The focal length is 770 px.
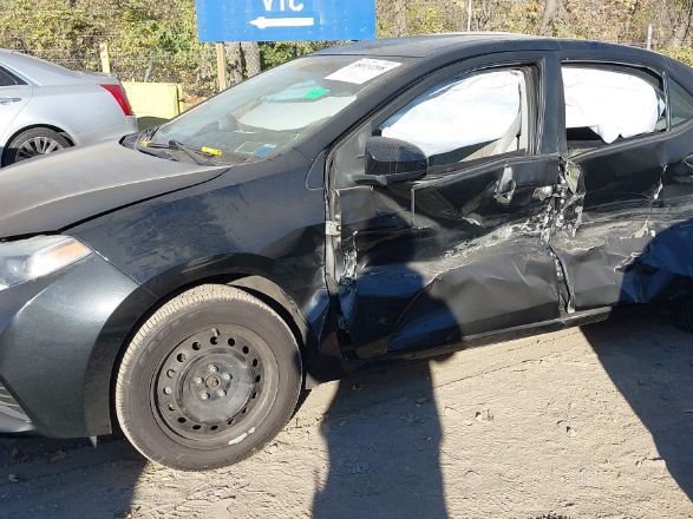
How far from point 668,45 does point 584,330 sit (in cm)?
1019

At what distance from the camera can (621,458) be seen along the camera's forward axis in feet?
10.5

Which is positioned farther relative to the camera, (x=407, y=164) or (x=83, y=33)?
(x=83, y=33)

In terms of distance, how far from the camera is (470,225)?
137 inches

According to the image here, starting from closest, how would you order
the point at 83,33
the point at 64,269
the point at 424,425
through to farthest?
the point at 64,269
the point at 424,425
the point at 83,33

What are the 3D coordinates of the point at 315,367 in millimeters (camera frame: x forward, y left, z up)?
(3234, 129, -456)

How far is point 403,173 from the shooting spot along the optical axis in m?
3.21

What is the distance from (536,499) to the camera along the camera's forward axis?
9.53 ft

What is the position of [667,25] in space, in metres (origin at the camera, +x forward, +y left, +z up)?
(13.25, -5.51, 4.02)

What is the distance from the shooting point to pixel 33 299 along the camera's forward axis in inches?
106

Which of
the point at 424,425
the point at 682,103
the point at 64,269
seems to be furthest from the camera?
the point at 682,103

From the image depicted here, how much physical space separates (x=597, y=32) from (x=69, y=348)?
13204 millimetres

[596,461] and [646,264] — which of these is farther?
[646,264]

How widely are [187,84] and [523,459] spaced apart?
13.2m

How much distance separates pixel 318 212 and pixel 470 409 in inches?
47.5

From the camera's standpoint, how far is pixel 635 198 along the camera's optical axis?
3.91 meters

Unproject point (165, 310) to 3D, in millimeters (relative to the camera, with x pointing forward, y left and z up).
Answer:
(2879, 677, -193)

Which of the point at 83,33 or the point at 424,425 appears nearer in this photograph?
the point at 424,425

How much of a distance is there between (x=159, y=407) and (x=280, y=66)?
88.1 inches

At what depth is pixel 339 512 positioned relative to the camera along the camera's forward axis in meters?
2.84

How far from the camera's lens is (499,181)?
139 inches

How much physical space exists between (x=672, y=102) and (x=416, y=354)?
2036mm

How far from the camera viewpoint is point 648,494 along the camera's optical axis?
2.94 m
